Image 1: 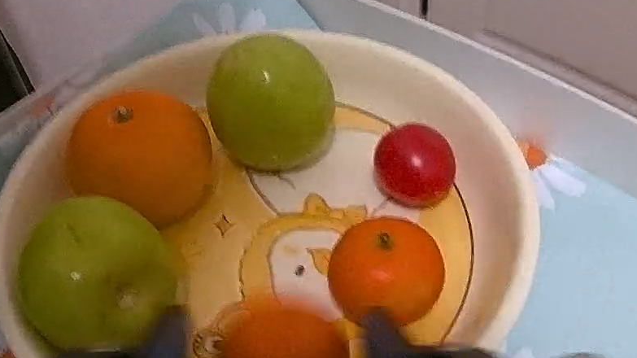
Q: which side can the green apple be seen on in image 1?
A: left
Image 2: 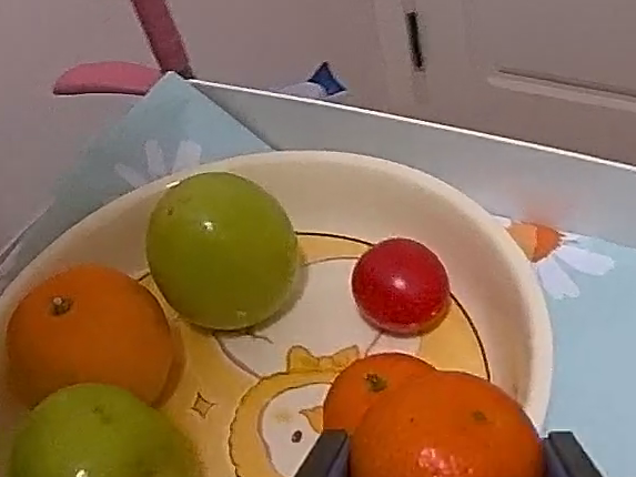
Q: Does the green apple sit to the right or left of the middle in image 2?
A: left
